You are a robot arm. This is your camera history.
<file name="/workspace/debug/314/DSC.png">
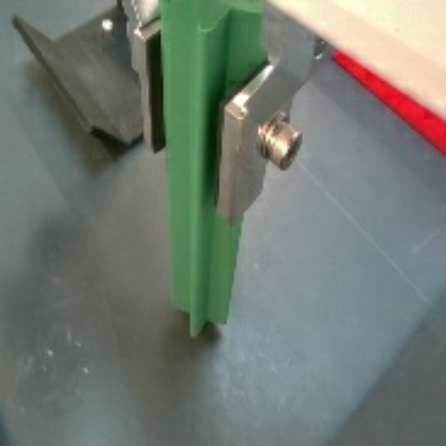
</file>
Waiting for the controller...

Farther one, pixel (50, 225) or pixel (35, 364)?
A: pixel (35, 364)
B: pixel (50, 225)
B: pixel (50, 225)
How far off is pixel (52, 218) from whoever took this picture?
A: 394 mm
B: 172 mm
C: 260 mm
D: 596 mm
C: 260 mm
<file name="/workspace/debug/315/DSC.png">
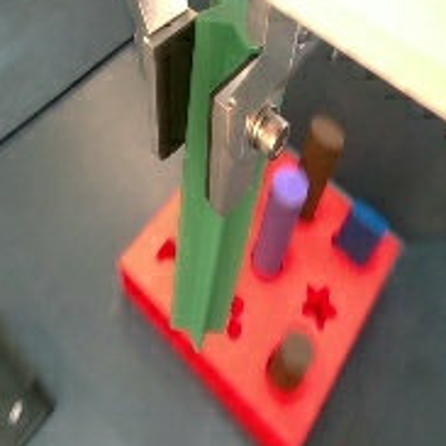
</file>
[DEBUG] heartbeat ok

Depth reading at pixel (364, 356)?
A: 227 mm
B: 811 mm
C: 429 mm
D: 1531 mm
C: 429 mm
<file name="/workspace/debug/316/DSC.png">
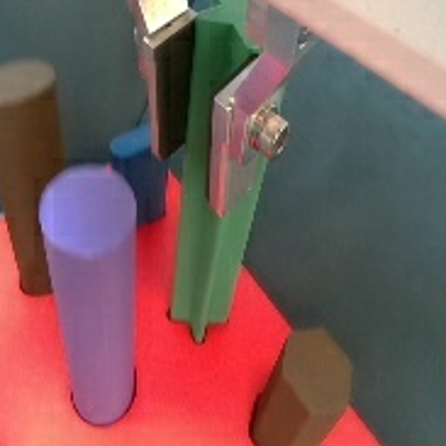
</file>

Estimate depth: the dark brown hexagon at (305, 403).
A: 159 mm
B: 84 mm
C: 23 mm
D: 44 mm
A: 159 mm
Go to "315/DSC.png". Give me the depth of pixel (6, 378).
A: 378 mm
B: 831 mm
A: 378 mm
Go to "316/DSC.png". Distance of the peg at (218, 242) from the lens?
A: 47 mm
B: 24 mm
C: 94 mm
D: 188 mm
D: 188 mm
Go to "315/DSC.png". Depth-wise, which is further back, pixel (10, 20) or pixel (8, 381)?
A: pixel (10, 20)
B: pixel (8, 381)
A: pixel (10, 20)
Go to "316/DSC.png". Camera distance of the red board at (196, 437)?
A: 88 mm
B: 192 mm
B: 192 mm
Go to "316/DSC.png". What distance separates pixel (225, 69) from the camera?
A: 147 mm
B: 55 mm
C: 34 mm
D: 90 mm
A: 147 mm
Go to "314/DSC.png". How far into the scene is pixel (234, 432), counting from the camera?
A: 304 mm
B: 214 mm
B: 214 mm
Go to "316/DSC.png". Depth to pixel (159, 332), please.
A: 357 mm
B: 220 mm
B: 220 mm
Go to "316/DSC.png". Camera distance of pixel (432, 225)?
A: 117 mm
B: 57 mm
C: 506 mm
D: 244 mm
D: 244 mm
